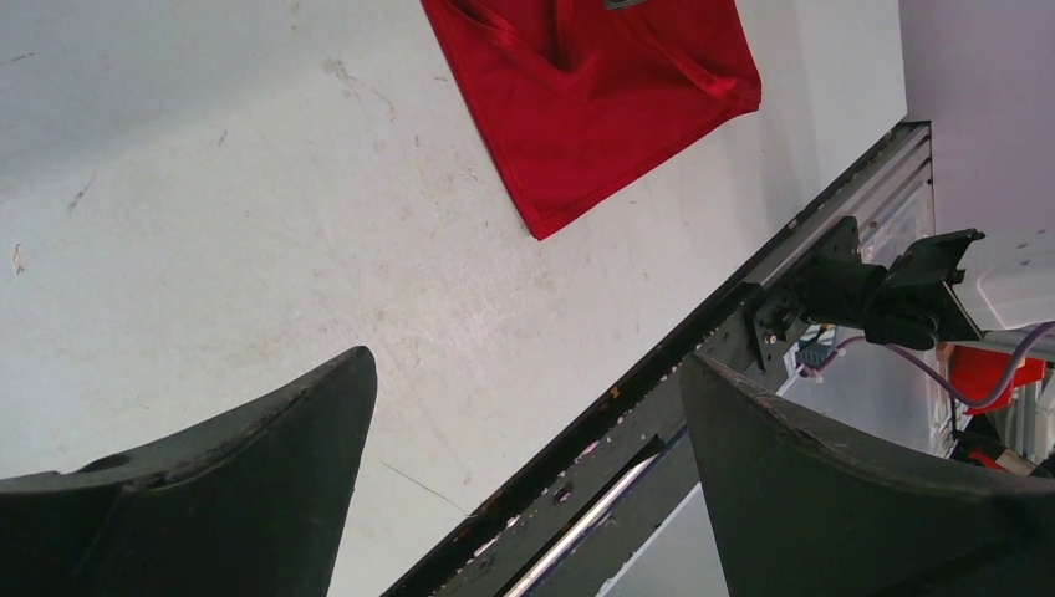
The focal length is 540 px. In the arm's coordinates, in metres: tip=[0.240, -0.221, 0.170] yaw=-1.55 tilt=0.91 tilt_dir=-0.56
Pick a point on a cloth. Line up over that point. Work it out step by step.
Cloth: at (599, 86)
Spot straight below the gripper: (350, 296)
Offset right in the picture ≈ 0.169 m
Offset up in the picture ≈ 0.126 m
Picture right, in the arm's axes = (cos(yaw), sin(yaw)) = (cos(-1.55), sin(-1.55)) = (0.021, -1.000)
Picture up, in the arm's axes = (-sin(yaw), cos(yaw)) = (1.000, 0.021)
Move = offset right · picture right + offset up · picture up = 0.169 · (0.021, -1.000) + 0.126 · (1.000, 0.021) = (0.130, -0.166) m
New position = tip + move = (0.240, -0.221) + (0.130, -0.166) = (0.370, -0.387) m
Length of the move = √(0.130² + (-0.166)²) = 0.211 m
Already lined up (within 0.02 m)? 0.211 ≥ 0.02, so no
